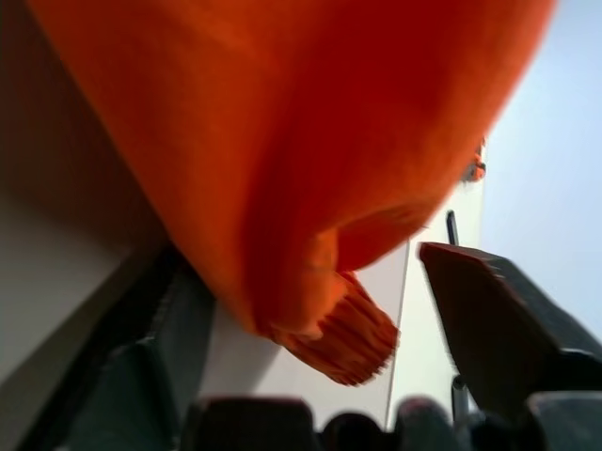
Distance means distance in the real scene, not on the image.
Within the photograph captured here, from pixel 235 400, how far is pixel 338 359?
0.052 meters

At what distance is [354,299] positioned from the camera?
0.100 metres

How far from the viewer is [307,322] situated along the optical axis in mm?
76

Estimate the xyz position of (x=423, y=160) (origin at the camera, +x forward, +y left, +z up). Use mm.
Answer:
(61, -20, 10)

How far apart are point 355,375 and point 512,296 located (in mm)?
53

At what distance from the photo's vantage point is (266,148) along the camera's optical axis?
64 mm

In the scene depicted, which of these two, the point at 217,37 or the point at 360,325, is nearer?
the point at 217,37

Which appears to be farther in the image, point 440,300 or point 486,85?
point 440,300

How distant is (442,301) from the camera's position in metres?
0.094

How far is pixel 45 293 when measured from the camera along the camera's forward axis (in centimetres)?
6.9

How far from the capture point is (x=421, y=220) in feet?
0.259

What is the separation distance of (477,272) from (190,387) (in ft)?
0.198

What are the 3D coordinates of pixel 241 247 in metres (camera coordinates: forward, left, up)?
(0.070, 0.011, -0.005)

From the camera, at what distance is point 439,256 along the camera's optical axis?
0.094m

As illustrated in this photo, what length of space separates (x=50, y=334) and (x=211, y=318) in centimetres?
3.0

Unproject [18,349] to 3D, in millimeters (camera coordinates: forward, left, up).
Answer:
(66, 50, -23)

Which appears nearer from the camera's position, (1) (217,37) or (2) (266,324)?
(1) (217,37)

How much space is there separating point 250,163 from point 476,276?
0.050 metres

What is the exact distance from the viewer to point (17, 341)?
0.066 meters

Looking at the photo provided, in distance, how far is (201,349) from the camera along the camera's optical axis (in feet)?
0.247

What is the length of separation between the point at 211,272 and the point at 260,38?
0.040 m
